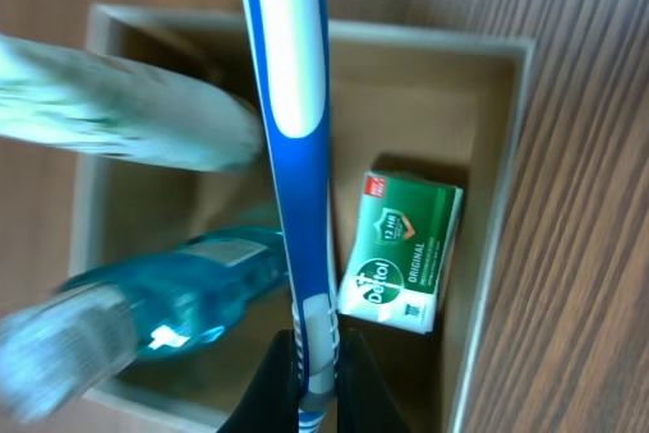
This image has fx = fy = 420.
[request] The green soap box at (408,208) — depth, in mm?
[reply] 233 millimeters.
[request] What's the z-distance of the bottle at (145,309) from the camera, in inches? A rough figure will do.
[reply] 6 inches.
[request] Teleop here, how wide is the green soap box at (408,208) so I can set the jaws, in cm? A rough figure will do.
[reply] 5 centimeters.
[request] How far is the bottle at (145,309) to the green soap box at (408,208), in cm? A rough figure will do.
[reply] 14 centimeters.
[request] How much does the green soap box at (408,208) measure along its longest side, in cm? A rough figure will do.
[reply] 9 centimeters.
